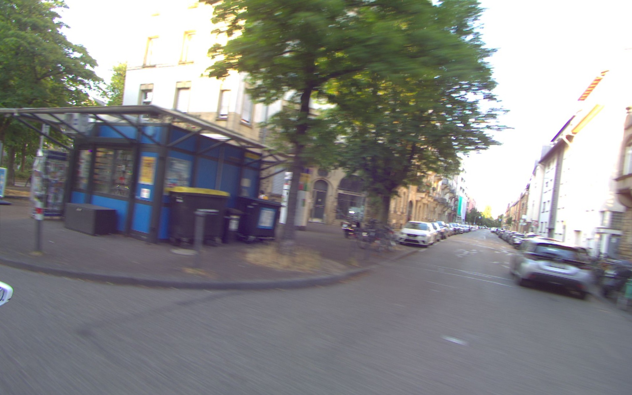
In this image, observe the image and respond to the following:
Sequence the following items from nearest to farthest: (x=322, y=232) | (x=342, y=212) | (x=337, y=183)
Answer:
(x=322, y=232), (x=337, y=183), (x=342, y=212)

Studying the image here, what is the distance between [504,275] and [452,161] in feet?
19.1

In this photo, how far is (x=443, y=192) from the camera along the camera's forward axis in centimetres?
6289

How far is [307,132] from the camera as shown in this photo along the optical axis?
25.4 ft

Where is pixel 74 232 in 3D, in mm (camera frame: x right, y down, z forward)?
(-5652, 586, 7568)

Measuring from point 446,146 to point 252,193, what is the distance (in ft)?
27.1

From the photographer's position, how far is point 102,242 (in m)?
6.94

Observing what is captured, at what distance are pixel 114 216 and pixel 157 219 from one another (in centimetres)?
128

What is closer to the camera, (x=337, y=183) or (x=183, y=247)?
(x=183, y=247)

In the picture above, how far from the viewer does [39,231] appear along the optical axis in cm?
735

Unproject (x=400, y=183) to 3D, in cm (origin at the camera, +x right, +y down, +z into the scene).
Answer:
(380, -102, 1489)

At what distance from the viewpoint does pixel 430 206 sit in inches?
1958

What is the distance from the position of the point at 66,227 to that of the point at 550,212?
48.2 m

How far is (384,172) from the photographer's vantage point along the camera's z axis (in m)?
14.8

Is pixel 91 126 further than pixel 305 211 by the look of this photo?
No

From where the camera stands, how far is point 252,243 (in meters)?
9.30

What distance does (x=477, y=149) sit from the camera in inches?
500

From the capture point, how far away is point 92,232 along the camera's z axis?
7381mm

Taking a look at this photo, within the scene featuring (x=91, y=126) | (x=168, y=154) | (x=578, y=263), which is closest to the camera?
(x=168, y=154)

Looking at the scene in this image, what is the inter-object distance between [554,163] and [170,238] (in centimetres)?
5180

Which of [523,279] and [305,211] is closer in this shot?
[523,279]

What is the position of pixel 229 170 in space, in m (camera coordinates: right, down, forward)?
(-2.50, -0.99, 9.23)

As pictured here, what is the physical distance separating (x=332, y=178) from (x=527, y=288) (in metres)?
15.7
